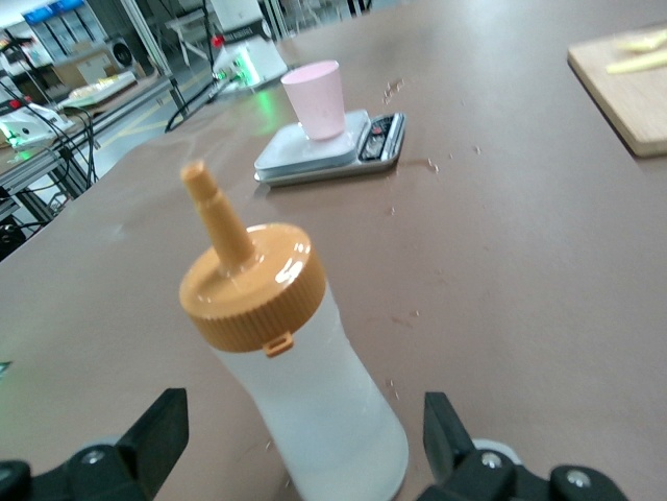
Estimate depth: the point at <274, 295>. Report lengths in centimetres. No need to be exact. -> 13 cm
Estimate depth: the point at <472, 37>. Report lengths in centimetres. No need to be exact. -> 87 cm
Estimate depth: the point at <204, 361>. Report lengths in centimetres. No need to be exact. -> 34 cm
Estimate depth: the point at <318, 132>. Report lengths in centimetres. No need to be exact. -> 54 cm
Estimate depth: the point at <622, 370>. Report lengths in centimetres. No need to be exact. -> 23 cm
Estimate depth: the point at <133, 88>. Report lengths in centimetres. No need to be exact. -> 181 cm
